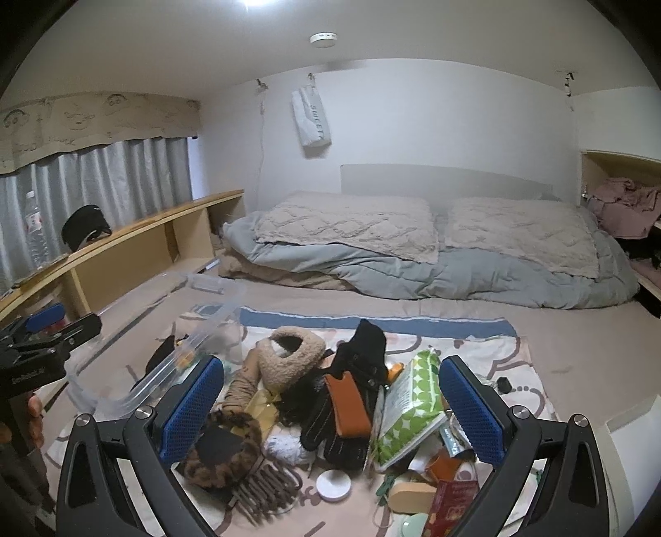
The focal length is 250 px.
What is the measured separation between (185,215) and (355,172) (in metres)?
0.86

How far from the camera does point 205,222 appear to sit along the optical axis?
3.475 ft

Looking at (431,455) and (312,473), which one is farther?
(312,473)

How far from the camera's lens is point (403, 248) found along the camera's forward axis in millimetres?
816

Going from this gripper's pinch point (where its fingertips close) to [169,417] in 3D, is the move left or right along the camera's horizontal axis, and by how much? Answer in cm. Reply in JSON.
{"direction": "left", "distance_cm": 5.7}

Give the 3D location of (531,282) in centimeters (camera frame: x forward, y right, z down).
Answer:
(67.7, 67.7, -0.8)

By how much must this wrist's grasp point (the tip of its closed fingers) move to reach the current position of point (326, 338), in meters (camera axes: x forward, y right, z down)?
(0.461, -0.015, 0.088)

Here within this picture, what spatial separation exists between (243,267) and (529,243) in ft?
3.56

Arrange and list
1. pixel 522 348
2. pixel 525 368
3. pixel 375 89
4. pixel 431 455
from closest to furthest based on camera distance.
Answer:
1. pixel 431 455
2. pixel 525 368
3. pixel 522 348
4. pixel 375 89

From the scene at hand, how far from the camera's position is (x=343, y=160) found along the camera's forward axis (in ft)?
3.76

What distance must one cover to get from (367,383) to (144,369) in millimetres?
528

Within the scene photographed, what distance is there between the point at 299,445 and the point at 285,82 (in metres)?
1.46

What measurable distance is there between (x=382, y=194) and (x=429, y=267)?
55.7cm

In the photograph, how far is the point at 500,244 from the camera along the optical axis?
0.74 m

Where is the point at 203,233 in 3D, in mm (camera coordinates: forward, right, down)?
(1085, -607, -242)

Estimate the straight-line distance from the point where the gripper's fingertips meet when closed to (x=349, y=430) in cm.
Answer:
23.5

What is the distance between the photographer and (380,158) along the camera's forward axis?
3.630 ft

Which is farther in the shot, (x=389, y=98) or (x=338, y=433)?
(x=389, y=98)

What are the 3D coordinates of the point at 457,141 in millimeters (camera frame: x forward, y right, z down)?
(978, 599, -685)

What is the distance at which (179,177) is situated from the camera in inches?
45.43

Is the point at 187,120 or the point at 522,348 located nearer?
the point at 522,348

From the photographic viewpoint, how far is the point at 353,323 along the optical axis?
2.213 feet

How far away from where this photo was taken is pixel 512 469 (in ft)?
0.14

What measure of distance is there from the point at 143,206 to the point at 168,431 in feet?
4.34

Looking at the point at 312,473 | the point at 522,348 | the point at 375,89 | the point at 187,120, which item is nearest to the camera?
the point at 312,473

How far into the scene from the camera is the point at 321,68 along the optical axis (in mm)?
935

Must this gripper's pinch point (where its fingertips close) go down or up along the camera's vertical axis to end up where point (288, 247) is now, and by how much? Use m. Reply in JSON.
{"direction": "up", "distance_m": 0.170}
